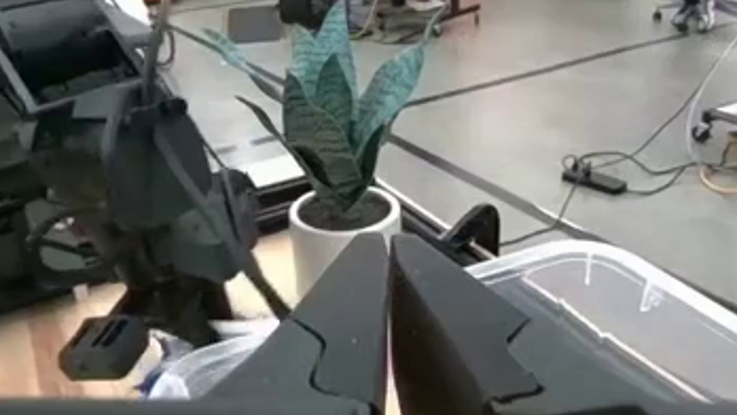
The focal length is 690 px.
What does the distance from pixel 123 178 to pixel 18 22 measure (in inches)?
4.50

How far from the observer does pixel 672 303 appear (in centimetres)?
35.3

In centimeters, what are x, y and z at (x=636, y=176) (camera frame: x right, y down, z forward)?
(110.6, -13.4, 292.1)

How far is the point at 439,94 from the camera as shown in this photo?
12.963 ft

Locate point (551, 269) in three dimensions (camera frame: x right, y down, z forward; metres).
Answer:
(0.100, 0.033, 0.388)

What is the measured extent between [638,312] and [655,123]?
3.339 meters

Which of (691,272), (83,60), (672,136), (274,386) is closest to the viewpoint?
(274,386)

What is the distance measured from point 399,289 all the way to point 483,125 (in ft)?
11.415

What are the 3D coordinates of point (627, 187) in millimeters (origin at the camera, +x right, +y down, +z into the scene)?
(1042, -87, 2844)

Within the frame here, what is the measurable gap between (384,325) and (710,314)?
1.001 feet

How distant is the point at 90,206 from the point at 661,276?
1.015 ft

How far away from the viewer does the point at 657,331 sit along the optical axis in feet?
1.201

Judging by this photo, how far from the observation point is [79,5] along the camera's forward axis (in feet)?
1.308

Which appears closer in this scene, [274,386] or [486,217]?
[274,386]

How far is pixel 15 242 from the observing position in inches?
23.55

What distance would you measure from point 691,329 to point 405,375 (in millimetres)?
297

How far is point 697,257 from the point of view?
2374 mm

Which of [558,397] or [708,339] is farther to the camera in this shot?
[708,339]

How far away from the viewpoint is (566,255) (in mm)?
388

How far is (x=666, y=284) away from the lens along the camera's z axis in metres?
0.359

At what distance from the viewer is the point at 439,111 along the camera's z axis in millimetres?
3700

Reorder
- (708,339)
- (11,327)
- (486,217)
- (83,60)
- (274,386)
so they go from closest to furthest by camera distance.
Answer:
(274,386) → (708,339) → (83,60) → (11,327) → (486,217)

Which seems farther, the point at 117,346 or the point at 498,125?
the point at 498,125
